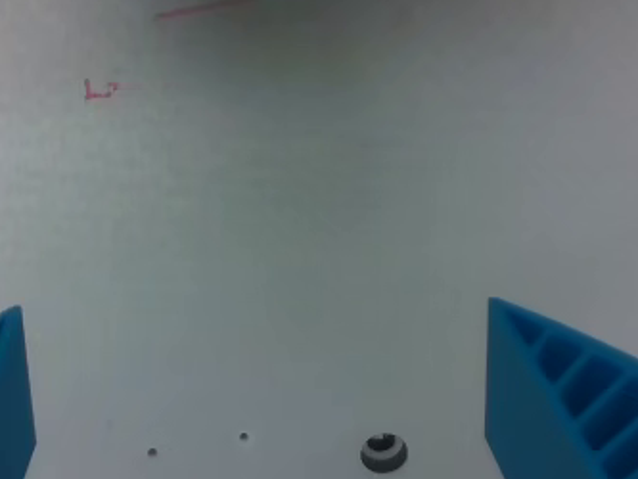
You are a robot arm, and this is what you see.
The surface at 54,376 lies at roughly 430 mm from the camera.
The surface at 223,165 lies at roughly 404 mm from the camera.
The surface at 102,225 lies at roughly 409 mm from the camera.
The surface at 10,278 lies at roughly 414 mm from the camera.
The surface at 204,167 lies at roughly 404 mm from the camera.
